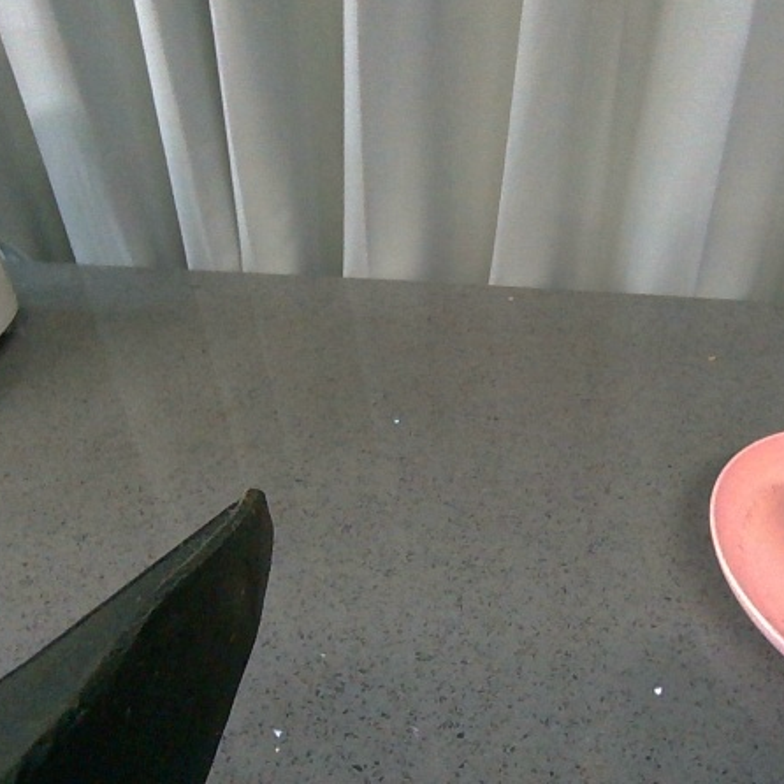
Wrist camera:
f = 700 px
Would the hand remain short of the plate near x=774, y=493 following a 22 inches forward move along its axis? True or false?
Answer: False
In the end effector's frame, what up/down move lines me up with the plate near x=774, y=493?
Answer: 8.9 inches down
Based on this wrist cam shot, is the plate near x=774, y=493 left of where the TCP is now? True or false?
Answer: False
